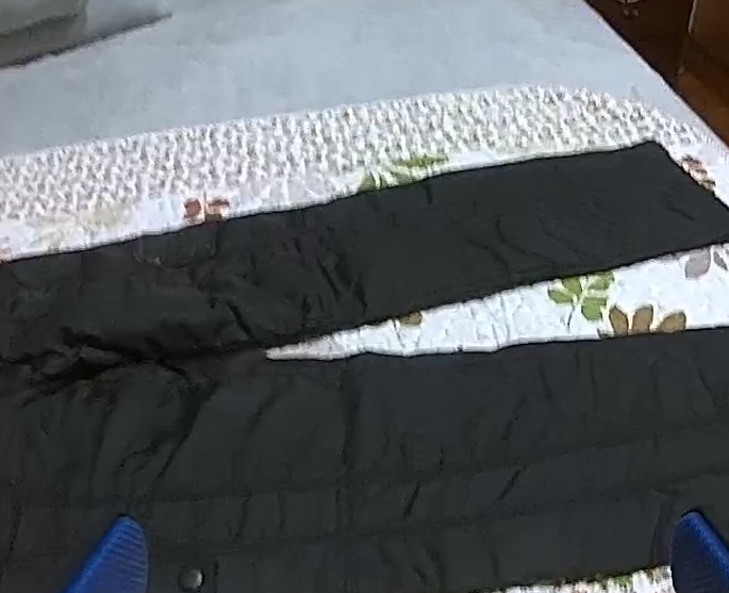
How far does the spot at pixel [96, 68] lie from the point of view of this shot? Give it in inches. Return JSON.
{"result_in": 42.8}
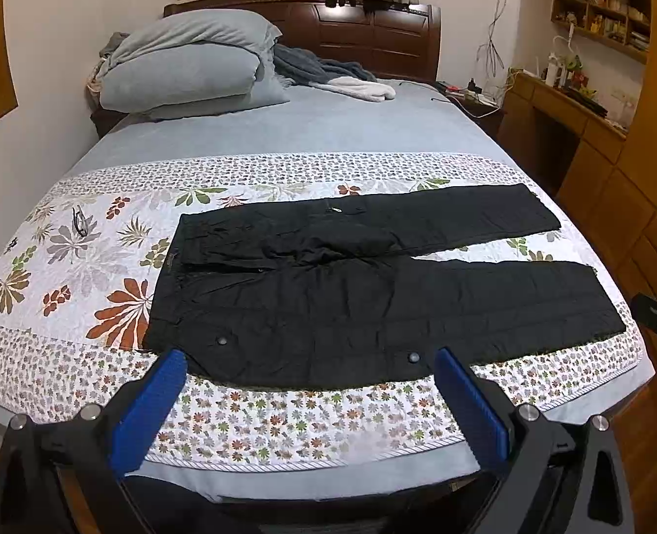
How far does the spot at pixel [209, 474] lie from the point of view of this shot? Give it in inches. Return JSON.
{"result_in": 11.4}
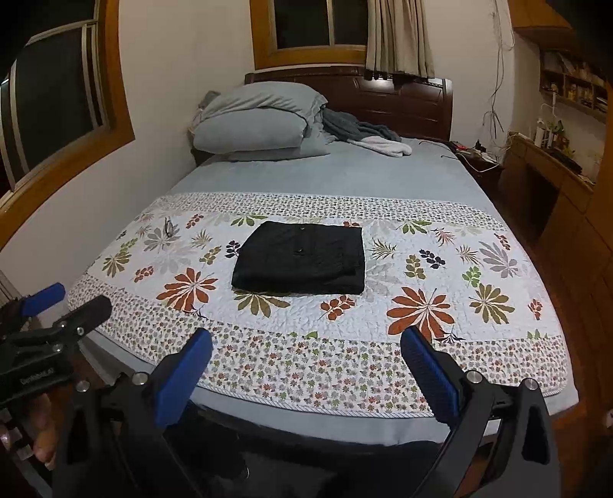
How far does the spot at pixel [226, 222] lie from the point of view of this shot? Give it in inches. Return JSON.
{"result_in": 33.1}
